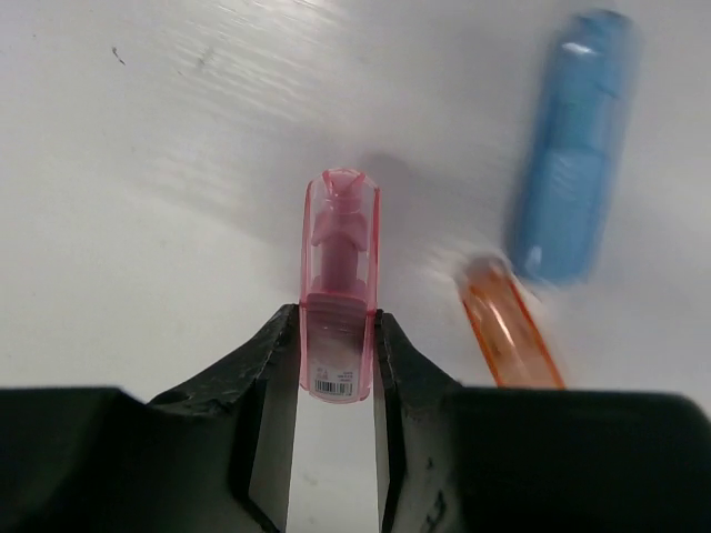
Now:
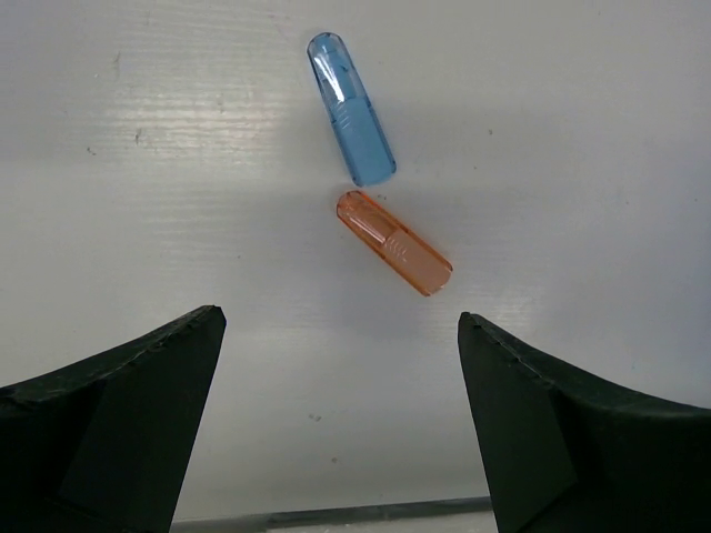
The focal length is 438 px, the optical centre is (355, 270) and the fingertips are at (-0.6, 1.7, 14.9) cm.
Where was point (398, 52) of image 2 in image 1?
out of view
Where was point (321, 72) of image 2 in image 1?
[566, 85]
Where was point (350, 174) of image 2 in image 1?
[508, 246]
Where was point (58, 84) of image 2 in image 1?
out of view
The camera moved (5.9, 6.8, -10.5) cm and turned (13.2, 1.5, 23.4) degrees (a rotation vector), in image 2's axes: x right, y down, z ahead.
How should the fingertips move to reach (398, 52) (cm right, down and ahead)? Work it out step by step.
Match in image 1: out of view, so can't triangulate
Depth ≈ 24.5 cm
Right of the camera = (x - centre x) × depth / focal length = (398 - 355) × 24.5 / 438 = 2.4 cm
Down from the camera = (y - centre y) × depth / focal length = (52 - 270) × 24.5 / 438 = -12.2 cm
From the fingertips = (right, down, depth) - fingertips = (2.4, -12.2, 24.5) - (-0.6, 1.7, 14.9) = (3.0, -13.9, 9.6) cm
Between the fingers? no
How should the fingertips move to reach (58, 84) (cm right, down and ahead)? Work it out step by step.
Match in image 1: out of view, so can't triangulate
Depth ≈ 22.9 cm
Right of the camera ≈ -15.8 cm
Down from the camera ≈ -9.9 cm
From the fingertips = (right, down, depth) - fingertips = (-15.8, -9.9, 22.9) - (-0.6, 1.7, 14.9) = (-15.2, -11.6, 8.0) cm
Between the fingers? no
